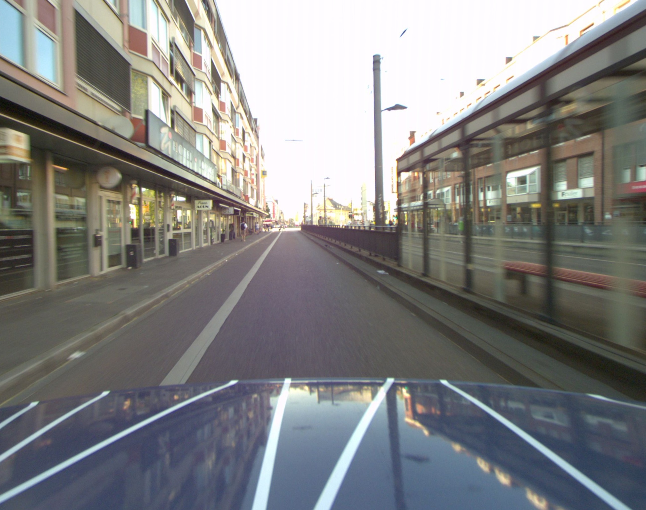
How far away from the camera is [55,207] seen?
19.8ft

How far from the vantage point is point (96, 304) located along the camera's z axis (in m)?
5.58

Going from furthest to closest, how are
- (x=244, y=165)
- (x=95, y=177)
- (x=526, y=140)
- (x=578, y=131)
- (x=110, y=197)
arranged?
(x=244, y=165)
(x=110, y=197)
(x=95, y=177)
(x=526, y=140)
(x=578, y=131)

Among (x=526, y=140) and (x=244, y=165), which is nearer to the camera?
(x=526, y=140)

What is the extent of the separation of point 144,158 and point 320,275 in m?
6.04

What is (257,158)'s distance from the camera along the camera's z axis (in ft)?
156

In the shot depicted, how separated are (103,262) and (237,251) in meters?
8.96

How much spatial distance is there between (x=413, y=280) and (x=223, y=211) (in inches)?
734

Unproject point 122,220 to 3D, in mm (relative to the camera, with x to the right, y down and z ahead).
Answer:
(-6259, -1065, 8694)

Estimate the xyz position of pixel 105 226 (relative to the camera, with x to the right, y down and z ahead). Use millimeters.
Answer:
(-6256, -807, 7958)

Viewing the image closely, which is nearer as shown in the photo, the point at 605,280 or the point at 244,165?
the point at 605,280

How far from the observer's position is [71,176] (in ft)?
22.6

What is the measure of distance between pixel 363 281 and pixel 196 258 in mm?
8209

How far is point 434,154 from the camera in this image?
17.5 feet

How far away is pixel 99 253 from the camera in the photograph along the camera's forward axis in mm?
7719

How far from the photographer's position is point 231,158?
2355 centimetres

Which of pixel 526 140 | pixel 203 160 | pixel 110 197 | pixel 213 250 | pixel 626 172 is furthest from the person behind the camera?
pixel 213 250

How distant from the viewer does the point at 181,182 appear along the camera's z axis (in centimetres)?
1113

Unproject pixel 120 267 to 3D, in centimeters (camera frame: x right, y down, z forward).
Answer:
(-629, 39, 874)

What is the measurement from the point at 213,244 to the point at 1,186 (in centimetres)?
1314

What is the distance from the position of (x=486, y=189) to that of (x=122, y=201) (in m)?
37.3

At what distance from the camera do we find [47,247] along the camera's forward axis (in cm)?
568

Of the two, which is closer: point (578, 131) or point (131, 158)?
point (578, 131)
